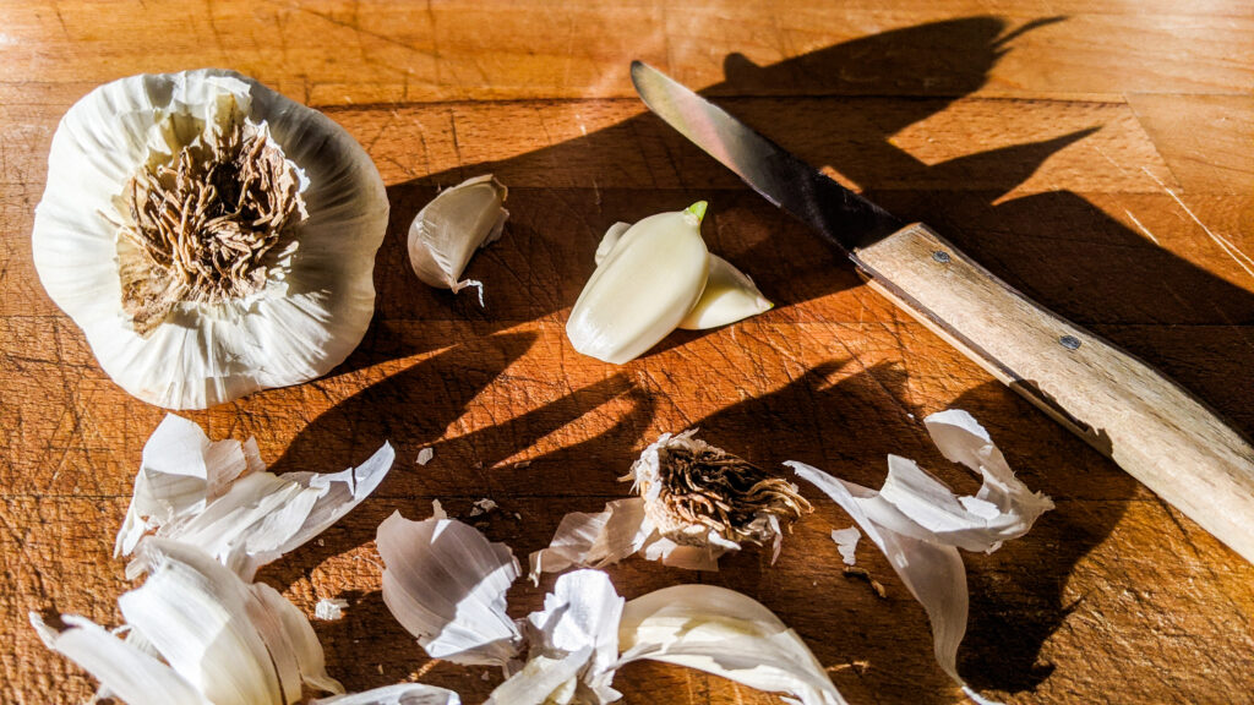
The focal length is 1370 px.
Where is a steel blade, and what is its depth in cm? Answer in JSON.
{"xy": [764, 164], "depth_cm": 27.7}
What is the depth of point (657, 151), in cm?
29.1
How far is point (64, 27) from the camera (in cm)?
30.3
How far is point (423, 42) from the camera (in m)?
0.310
